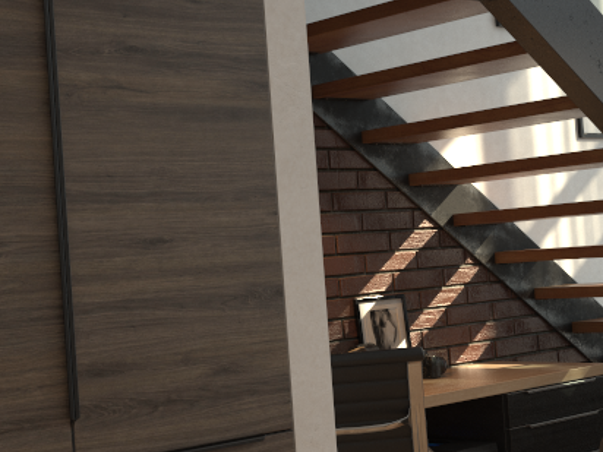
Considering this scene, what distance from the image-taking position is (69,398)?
265cm

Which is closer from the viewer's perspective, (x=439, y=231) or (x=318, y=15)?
(x=318, y=15)

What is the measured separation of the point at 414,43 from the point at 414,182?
0.60 metres

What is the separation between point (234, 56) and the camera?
3.02m

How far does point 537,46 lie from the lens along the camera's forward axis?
4105 mm

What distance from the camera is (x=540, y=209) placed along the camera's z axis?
5155 mm

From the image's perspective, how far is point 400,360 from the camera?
345 cm

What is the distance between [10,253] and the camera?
102 inches

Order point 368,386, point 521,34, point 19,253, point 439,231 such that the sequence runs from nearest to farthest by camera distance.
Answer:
1. point 19,253
2. point 368,386
3. point 521,34
4. point 439,231

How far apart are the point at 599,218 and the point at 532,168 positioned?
147 centimetres

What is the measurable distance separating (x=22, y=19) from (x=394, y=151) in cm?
280

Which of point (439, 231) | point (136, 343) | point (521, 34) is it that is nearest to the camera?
point (136, 343)

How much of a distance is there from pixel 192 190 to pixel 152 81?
0.26 meters

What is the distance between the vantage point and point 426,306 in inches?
212

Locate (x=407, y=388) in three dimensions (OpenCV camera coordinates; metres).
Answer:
(0.29, 0.44, 3.52)

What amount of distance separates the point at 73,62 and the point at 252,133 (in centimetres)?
50

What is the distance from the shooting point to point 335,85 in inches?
193

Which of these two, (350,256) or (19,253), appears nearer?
(19,253)

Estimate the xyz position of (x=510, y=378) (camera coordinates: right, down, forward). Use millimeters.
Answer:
(778, 568, 4854)

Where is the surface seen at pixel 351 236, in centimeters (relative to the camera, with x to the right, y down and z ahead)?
(20, 4, 512)

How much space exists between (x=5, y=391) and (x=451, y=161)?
10.7 feet

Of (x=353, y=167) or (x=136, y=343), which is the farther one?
(x=353, y=167)

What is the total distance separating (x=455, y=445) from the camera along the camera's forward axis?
4763 mm
